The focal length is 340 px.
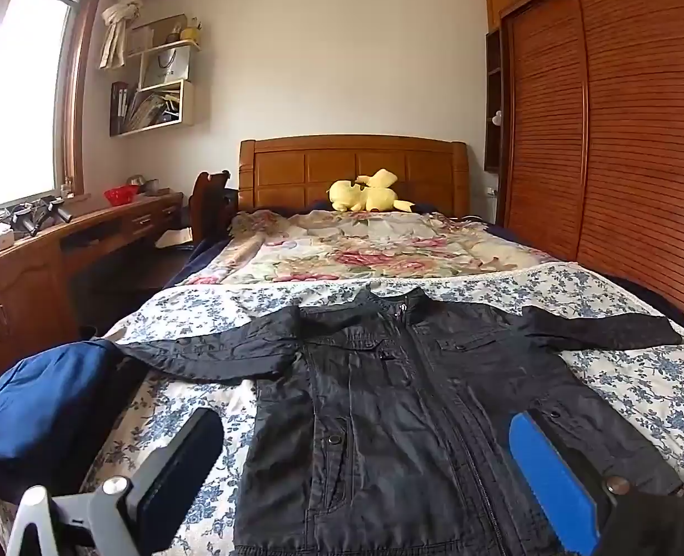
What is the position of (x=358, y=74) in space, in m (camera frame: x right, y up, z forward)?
(0.080, 1.339, 1.952)

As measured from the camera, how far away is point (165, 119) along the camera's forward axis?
1778mm

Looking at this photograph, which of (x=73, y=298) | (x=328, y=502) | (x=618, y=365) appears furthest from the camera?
(x=73, y=298)

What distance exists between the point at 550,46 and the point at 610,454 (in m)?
1.745

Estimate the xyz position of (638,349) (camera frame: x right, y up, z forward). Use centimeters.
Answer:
(64.4, -13.8, 52.5)

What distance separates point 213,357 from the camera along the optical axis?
1.920 ft

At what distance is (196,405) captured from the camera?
0.468m

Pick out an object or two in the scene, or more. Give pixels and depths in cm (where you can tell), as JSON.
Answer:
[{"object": "folded blue cloth", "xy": [32, 415]}, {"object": "jacket", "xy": [371, 443], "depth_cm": 37.2}]

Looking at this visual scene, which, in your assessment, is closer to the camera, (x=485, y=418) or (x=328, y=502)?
(x=328, y=502)

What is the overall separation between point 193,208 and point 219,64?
125.6cm

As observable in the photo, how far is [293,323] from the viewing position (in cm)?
64.4

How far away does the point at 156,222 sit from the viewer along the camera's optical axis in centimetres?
176.2

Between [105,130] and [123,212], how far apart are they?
0.799 metres

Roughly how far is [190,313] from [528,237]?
1605 mm

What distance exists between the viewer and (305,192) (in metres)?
2.051

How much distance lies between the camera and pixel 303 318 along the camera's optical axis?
0.687m

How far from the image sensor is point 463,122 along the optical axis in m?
2.067

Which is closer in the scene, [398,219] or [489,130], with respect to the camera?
[398,219]
